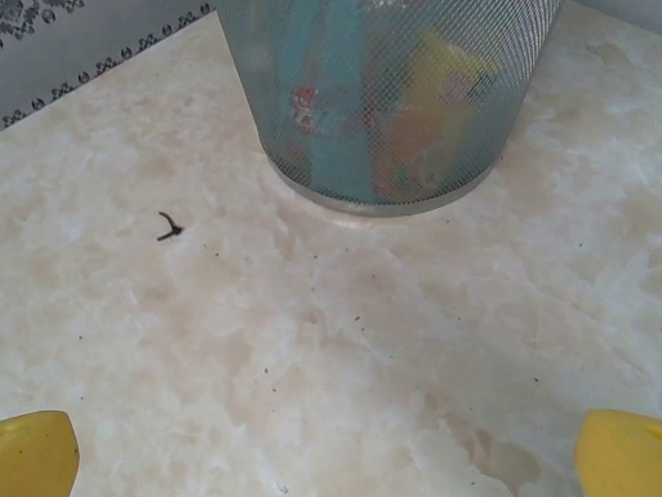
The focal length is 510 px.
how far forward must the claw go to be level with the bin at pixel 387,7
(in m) Close to 0.195 m.
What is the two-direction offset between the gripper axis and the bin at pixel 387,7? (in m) It's 0.031 m right and 0.069 m up in the gripper's frame.
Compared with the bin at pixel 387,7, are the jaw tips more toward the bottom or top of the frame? The jaw tips are closer to the bottom edge than the bin at pixel 387,7.
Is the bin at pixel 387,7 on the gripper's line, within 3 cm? No.
